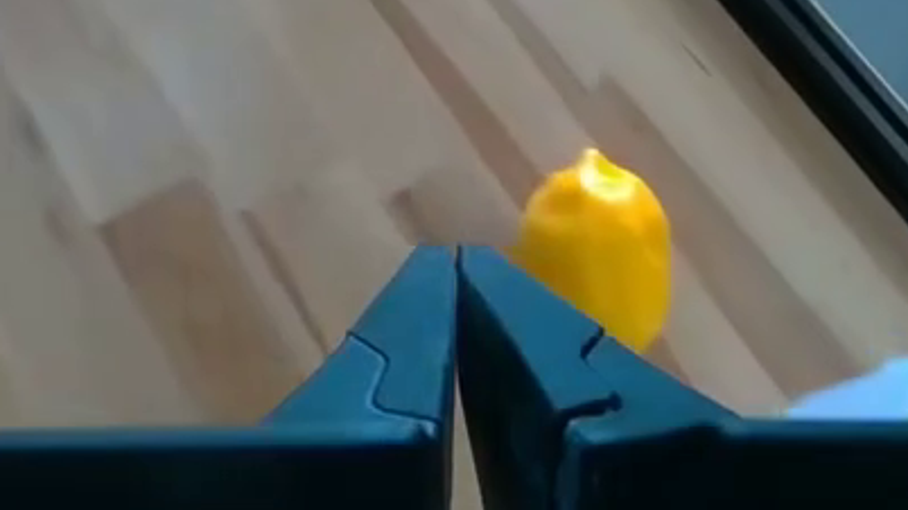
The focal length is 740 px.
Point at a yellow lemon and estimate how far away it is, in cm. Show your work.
Pixel: (590, 247)
Edge pixels: (538, 191), (669, 291)
Span in pixels = √((669 - 538)² + (291 - 191)²) = 165 px
Physical span ≈ 5.3 cm
Depth = focal length · physical span / span in pixels = 740 · 5.3 / 165 = 23.8 cm
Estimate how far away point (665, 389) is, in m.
0.06
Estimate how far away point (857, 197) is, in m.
0.30
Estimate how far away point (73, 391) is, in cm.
23.2
